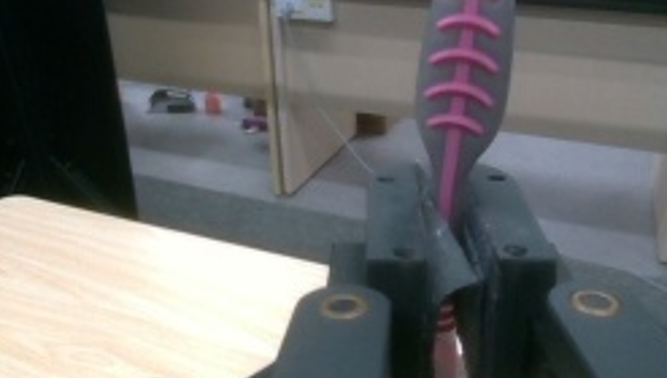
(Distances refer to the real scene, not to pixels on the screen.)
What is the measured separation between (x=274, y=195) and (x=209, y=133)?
62.5 cm

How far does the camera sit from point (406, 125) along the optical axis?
7.982 feet

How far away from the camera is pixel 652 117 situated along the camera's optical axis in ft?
4.54

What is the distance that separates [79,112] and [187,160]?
73.9 cm

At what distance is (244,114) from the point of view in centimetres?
259.6

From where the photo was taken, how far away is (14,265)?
55.2 cm

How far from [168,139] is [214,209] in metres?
0.64

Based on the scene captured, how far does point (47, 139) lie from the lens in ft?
5.03

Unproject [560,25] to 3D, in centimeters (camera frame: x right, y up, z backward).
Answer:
(55.2, 39.8, -137.4)

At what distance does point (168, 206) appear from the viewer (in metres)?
1.94

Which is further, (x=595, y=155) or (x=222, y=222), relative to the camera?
(x=595, y=155)

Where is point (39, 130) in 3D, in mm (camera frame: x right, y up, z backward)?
(-722, 144, -1505)

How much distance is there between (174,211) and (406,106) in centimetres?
81.9

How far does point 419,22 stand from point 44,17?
902 millimetres

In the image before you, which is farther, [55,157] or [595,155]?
[595,155]

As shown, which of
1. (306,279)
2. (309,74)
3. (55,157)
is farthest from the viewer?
(309,74)

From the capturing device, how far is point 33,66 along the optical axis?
1454 millimetres

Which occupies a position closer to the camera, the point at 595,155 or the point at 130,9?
the point at 130,9

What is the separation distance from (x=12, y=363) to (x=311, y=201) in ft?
4.92

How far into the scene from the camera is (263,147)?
2.31 m

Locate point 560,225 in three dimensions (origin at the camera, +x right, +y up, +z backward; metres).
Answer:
(0.692, -0.111, -1.737)

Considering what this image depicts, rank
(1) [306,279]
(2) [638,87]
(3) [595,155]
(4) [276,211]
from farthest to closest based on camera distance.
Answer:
1. (3) [595,155]
2. (4) [276,211]
3. (2) [638,87]
4. (1) [306,279]

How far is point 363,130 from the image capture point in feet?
7.76
